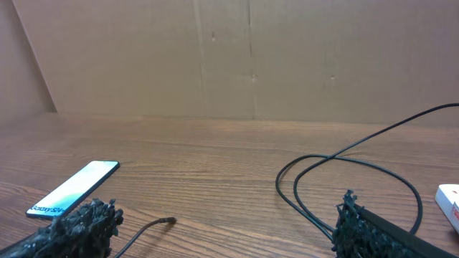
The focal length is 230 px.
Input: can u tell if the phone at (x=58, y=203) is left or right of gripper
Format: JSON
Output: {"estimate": "left"}
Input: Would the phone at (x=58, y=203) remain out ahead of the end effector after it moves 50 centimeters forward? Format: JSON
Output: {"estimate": false}
